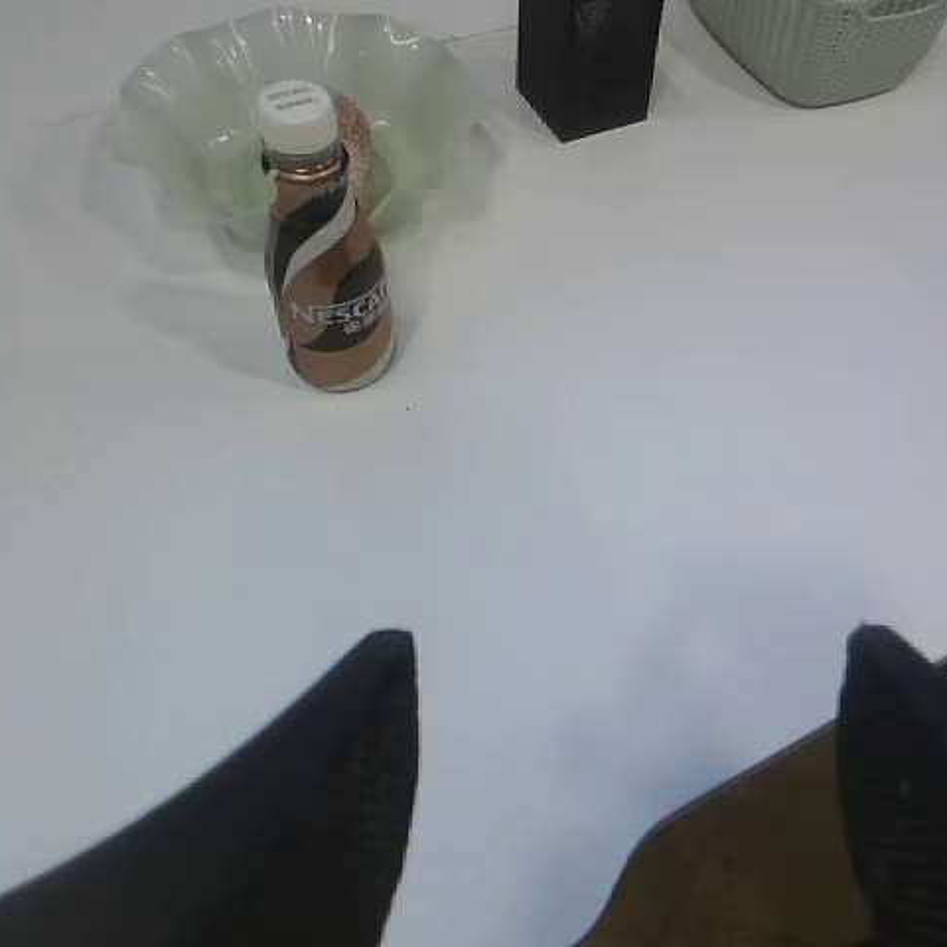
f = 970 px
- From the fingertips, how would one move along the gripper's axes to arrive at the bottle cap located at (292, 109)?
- Left: 140 millimeters, then up: 56 millimeters, then forward: 333 millimeters
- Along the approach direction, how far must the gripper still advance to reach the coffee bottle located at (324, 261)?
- 356 millimeters
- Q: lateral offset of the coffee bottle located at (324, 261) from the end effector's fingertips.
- Left: 141 millimeters
